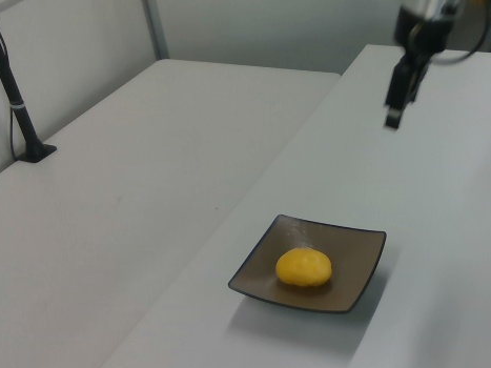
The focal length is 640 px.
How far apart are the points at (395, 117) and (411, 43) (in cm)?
10.4
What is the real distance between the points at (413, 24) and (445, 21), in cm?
4.3
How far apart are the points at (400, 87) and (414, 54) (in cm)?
4.9
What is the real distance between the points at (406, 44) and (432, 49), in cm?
3.5
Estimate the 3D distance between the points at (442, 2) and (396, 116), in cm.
16.6
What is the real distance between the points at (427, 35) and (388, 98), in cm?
9.5
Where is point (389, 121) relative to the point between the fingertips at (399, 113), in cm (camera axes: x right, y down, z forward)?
-1.9, 2.0, -4.8
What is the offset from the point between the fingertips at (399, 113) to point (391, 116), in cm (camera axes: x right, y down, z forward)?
-1.6, 1.4, -5.7
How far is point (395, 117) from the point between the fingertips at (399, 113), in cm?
6.1
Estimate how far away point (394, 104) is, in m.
0.868
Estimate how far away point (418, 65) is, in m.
0.878
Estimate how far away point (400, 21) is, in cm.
84.9
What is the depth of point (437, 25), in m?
0.826
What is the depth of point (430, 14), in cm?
80.9
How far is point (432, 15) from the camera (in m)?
0.809
